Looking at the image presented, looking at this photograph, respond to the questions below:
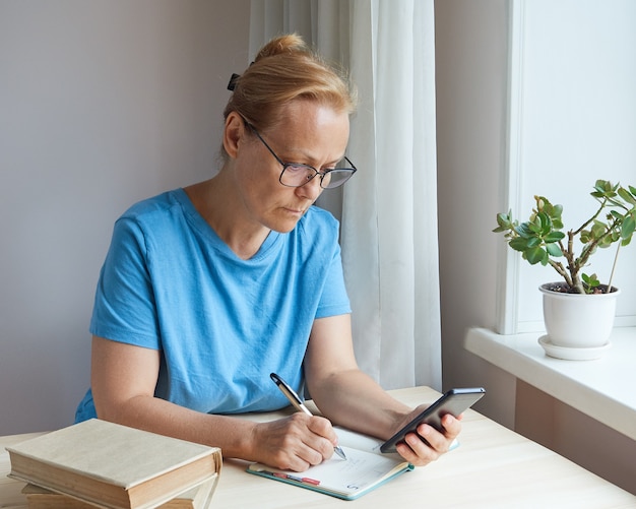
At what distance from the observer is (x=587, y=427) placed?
148 cm

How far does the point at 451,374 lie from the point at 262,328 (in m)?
0.62

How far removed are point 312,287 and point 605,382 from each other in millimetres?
536

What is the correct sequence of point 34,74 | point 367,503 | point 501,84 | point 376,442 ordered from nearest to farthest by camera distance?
1. point 367,503
2. point 376,442
3. point 501,84
4. point 34,74

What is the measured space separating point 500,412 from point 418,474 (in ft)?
1.93

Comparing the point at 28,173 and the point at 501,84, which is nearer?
the point at 501,84

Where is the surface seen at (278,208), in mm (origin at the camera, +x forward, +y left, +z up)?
(1275, 65, 75)

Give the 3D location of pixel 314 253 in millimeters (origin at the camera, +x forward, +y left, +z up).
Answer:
(1468, 7, 2)

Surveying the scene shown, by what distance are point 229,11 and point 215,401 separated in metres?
1.41

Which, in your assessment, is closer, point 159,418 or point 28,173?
point 159,418

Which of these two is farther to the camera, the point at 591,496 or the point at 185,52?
the point at 185,52

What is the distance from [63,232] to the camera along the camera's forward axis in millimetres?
2281

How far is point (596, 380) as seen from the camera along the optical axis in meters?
1.32

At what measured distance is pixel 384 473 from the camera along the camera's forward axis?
1076mm

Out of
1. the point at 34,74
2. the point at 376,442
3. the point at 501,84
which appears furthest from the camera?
the point at 34,74

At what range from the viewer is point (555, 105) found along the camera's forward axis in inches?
62.5

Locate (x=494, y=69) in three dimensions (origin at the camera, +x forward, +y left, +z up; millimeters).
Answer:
(1610, -367, 385)

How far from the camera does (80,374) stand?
2350mm

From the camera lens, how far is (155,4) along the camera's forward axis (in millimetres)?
2281

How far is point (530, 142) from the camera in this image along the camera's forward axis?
62.3 inches

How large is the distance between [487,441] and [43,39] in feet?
5.57

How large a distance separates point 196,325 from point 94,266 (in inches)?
43.2

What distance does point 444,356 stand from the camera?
1.87m
